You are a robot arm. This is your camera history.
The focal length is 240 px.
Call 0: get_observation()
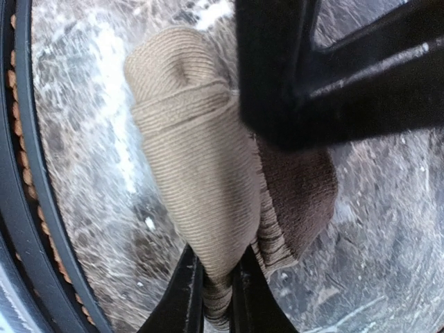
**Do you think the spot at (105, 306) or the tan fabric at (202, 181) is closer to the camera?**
tan fabric at (202, 181)

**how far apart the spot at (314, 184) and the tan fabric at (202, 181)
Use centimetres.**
5.2

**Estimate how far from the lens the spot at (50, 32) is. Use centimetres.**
7.6

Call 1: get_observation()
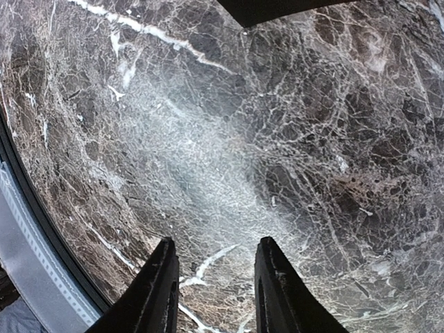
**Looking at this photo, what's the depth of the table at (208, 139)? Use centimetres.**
12.7

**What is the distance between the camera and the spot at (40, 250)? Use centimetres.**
25.8

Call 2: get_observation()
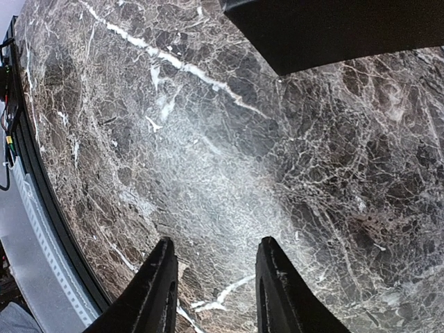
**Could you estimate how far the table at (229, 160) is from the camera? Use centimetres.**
14.1

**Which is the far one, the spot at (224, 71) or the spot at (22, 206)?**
spot at (22, 206)

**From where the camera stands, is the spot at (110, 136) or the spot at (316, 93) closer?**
spot at (316, 93)

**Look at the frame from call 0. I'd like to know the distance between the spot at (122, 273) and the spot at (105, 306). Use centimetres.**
2.8

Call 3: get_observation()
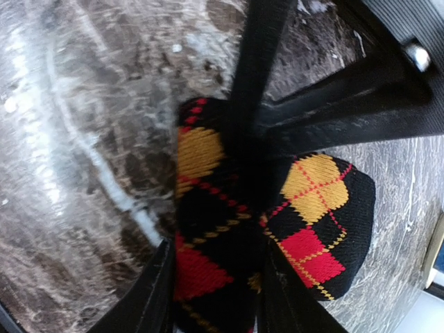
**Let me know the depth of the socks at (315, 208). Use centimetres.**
10.5

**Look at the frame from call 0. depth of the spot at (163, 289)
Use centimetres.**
10.3

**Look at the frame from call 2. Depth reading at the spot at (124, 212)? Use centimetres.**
18.9

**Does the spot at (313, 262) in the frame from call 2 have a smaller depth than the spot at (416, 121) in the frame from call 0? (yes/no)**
no

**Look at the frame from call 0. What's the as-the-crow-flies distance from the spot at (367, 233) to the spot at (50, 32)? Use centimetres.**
18.8

